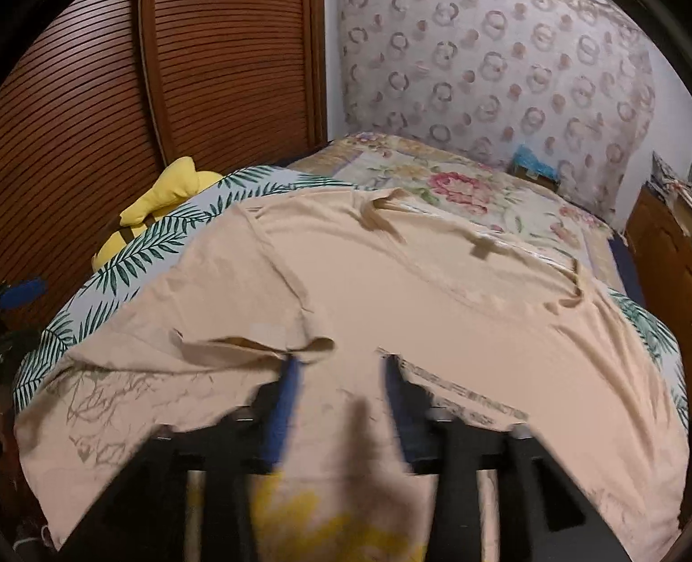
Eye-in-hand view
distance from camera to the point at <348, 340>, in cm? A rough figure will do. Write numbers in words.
seventeen centimetres
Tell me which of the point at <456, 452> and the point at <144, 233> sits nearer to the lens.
the point at <456, 452>
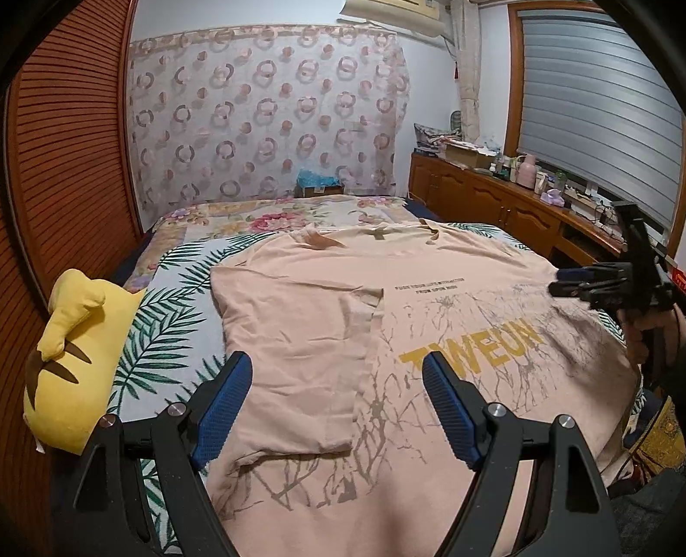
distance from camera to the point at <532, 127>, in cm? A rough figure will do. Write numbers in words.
one hundred thirty-two centimetres
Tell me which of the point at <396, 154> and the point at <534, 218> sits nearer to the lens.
the point at <534, 218>
